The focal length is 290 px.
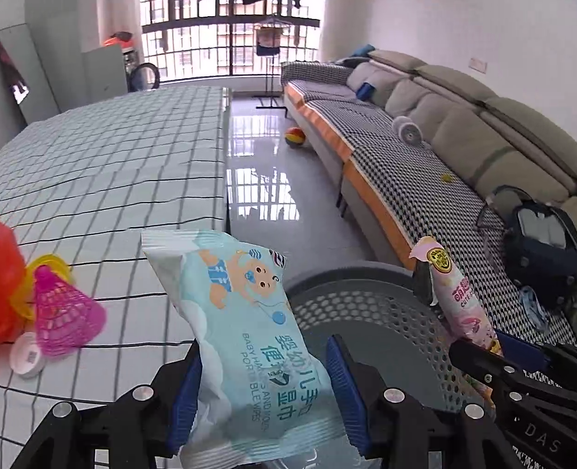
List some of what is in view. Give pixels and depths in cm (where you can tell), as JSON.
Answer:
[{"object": "grey perforated basket", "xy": [380, 311], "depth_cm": 32.4}, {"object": "dark bag", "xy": [546, 255]}, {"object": "white cap", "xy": [28, 355]}, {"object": "sofa", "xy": [454, 144], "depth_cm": 121.9}, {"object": "pink wrapper", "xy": [458, 301], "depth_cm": 14.3}, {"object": "pink shuttlecock", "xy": [65, 315], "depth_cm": 15.2}]

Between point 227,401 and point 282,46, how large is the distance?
13.589 feet

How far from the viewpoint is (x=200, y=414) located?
0.268 ft

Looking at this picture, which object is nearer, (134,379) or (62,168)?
(134,379)

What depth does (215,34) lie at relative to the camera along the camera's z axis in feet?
9.80

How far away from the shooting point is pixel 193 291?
0.10 meters

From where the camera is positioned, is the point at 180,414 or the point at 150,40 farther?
the point at 150,40

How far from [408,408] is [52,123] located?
3.578ft

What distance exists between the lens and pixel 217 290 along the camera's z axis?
0.10 meters

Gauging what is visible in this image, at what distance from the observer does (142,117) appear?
566mm

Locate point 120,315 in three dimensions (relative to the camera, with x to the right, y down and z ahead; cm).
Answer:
(-13.7, 6.3, 19.5)

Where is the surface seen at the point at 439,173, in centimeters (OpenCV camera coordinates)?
(68.1, -29.2, 113.3)

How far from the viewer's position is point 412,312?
303 mm

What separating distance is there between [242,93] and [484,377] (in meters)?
3.93

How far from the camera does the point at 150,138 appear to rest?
0.46 metres

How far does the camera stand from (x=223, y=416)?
77mm

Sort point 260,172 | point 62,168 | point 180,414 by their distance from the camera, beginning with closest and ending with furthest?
point 180,414
point 62,168
point 260,172
